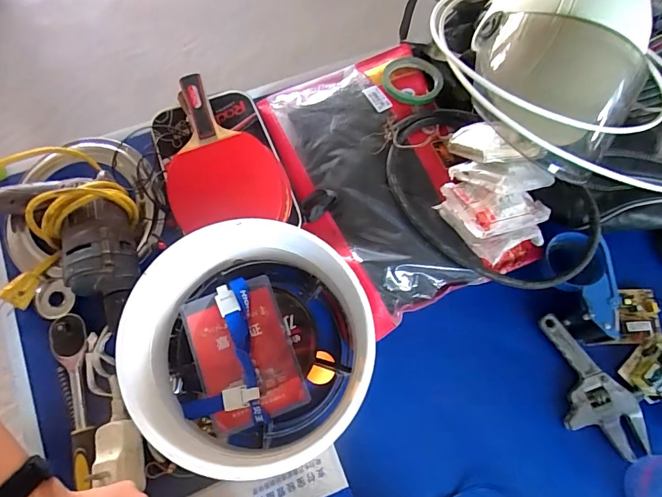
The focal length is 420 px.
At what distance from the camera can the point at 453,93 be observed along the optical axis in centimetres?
66.6

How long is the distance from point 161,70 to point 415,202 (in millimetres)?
1482

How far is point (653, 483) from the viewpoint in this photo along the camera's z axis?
0.495 m

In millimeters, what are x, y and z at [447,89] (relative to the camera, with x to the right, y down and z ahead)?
(186, -252, 670)

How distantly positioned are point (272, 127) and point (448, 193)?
0.939 ft

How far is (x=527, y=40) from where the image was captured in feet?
1.761

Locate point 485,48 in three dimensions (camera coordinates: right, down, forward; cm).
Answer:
(20.8, -27.1, 57.0)

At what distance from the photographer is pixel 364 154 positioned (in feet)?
2.030

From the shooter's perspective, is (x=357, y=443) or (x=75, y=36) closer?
(x=357, y=443)

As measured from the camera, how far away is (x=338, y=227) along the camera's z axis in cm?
58.7

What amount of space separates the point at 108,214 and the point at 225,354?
26.0cm

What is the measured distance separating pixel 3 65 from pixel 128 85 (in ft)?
1.983

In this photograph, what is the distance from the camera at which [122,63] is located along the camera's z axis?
1666mm

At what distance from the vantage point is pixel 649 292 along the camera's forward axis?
2.005 feet

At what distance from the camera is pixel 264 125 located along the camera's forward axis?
0.654m

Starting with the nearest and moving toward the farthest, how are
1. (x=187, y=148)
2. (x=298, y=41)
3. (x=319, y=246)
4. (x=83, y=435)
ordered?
1. (x=319, y=246)
2. (x=83, y=435)
3. (x=187, y=148)
4. (x=298, y=41)

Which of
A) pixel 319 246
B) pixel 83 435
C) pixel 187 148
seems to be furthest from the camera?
pixel 187 148

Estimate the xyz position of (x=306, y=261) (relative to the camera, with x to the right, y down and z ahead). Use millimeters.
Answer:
(-26, 13, 436)

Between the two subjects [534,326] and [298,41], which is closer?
[534,326]

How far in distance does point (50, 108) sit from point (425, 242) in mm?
1796

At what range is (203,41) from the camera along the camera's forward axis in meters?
1.725

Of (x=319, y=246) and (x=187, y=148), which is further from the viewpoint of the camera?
(x=187, y=148)

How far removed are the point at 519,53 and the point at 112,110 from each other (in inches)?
64.81
